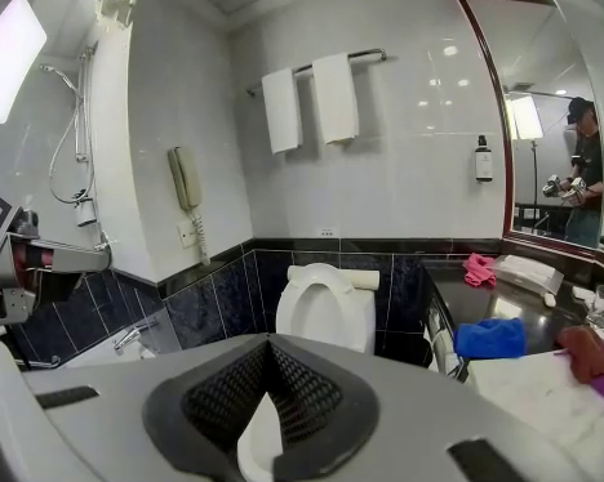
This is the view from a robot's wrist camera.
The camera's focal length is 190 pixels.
**Question:** Is the surface at (336, 313) nearer than 0.3 metres to the camera or not?
**Answer:** no

**Question:** Estimate how far from the lens the surface at (342, 218) is. Use m.
**Answer:** 0.835 metres

**Question:** How far does the camera sit from the surface at (200, 309) in m?
**Answer:** 0.680 metres

**Question:** How far back from the lens is the surface at (101, 221) in m?
**Answer:** 0.591 metres

**Question:** How far off is the surface at (439, 196) from whoever took this picture in m?
**Answer:** 0.682 metres

**Question:** Estimate the camera's range to the surface at (343, 156). Use m.
**Answer:** 0.758 metres

**Question:** How far into the scene is the surface at (214, 223), counting from the camera in m?
**Answer:** 0.753 metres

